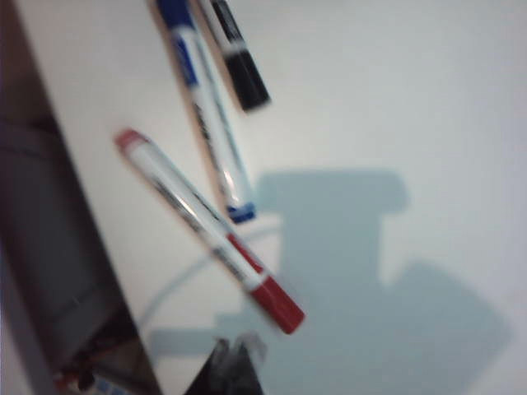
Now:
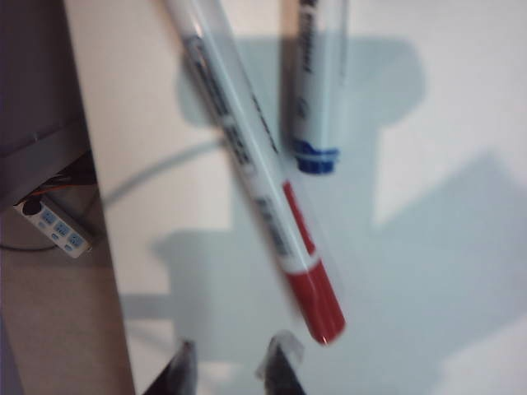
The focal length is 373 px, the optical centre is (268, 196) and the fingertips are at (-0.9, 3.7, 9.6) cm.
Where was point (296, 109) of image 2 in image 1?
[218, 190]
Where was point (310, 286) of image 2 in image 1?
[267, 293]
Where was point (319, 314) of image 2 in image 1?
[280, 311]
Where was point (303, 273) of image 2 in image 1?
[259, 287]
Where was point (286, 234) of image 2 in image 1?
[238, 265]
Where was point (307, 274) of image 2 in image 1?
[263, 286]
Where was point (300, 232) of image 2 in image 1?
[248, 261]
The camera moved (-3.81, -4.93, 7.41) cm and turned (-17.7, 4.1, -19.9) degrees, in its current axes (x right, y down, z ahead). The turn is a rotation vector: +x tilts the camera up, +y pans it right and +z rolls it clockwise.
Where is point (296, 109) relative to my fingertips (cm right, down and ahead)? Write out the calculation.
Match in image 1: (218, 190)
Lens distortion: small
Corrected for the turn = (218, 190) rotated by (17.7, -4.1, 19.9) degrees = (213, 49)
Shift in x = 213 − 296 = -83 px
Pixels from centre = 213 − 268 = -55 px
Depth = (focal length × move right − pixels from centre × move ahead) ÷ shift = (373 × (-3.81) − (-55) × 7.41) ÷ (-83) = (-1421.13 − (-407.55)) ÷ (-83) = -1013.58 ÷ (-83) = 12.2 cm
Right of the camera = (x − centre x) × depth ÷ focal length = (296 − 268) × 12.2 ÷ 373 = 0.9 cm
Down from the camera = (y − centre y) × depth ÷ focal length = (109 − 196) × 12.2 ÷ 373 = -2.8 cm
From the fingertips = (right, down, depth) − fingertips = (0.9, -2.8, 12.2) − (-0.9, 3.7, 9.6) = (1.8, -6.5, 2.6) cm
Between the fingers? no
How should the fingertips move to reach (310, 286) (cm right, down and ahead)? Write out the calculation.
Match in image 1: (267, 293)
Lens distortion: small
Corrected for the turn = (267, 293) rotated by (17.7, -4.1, 19.9) degrees = (228, 168)
Shift in y = 168 − 286 = -118 px
Pixels from centre = 168 − 196 = -28 px
Depth = (focal length × move down − pixels from centre × move ahead) ÷ shift = (373 × (-4.93) − (-28) × 7.41) ÷ (-118) = (-1838.89 − (-207.48)) ÷ (-118) = -1631.41 ÷ (-118) = 13.8 cm
Right of the camera = (x − centre x) × depth ÷ focal length = (310 − 268) × 13.8 ÷ 373 = 1.6 cm
Down from the camera = (y − centre y) × depth ÷ focal length = (286 − 196) × 13.8 ÷ 373 = 3.3 cm
From the fingertips = (right, down, depth) − fingertips = (1.6, 3.3, 13.8) − (-0.9, 3.7, 9.6) = (2.5, -0.4, 4.2) cm
Between the fingers? no
